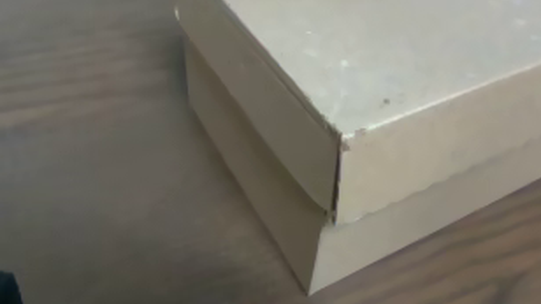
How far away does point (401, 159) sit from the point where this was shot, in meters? 0.192
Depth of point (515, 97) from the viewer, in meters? 0.205
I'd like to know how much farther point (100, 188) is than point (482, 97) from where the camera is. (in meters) 0.088
